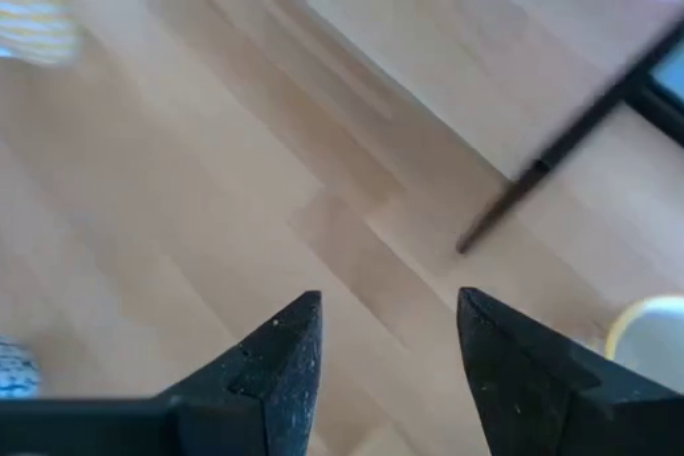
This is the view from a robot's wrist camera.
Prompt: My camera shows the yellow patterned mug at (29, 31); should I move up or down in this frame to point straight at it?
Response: up

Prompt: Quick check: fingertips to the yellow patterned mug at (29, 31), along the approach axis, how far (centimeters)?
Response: approximately 31 centimeters

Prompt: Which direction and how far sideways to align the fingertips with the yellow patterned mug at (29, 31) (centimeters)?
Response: left by 29 centimeters

